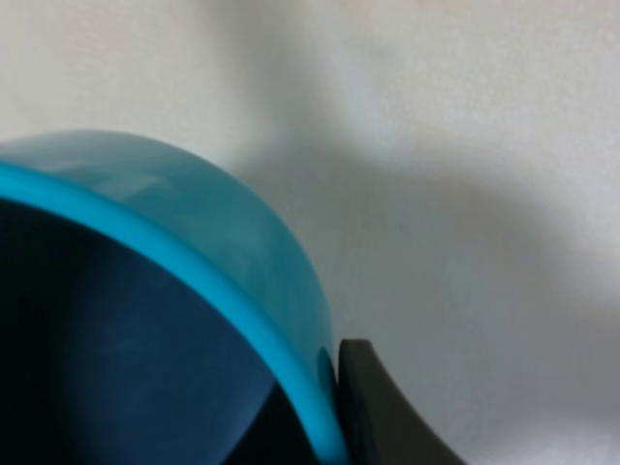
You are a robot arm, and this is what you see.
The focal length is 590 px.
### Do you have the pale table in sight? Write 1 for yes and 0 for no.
1

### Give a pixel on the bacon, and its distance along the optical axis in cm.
No bacon in this image.

